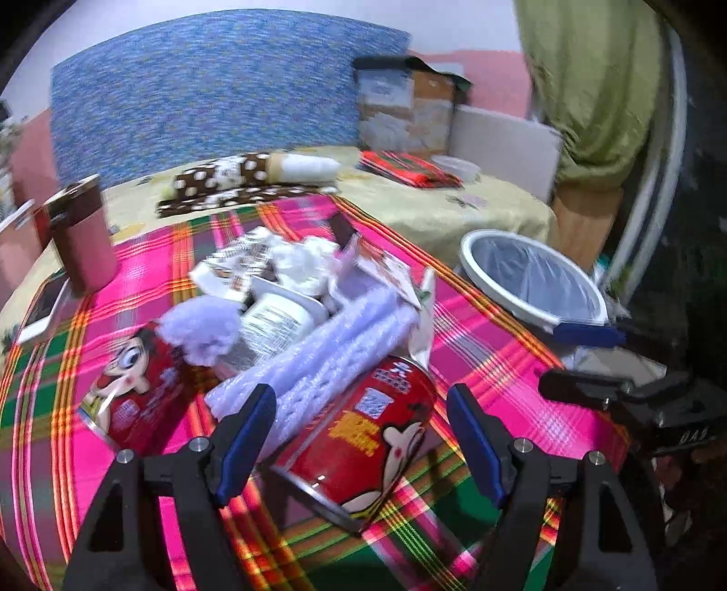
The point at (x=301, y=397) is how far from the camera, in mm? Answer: Depth: 115 mm.
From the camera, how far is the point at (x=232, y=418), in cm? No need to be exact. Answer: 8 cm, roughly.
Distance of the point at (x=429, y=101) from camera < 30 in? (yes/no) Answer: No.
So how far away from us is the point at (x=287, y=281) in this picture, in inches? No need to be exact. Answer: Estimated at 7 in.
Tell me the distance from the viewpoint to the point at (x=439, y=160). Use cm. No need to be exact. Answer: Depth: 119 cm.
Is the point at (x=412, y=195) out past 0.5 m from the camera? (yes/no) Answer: Yes.
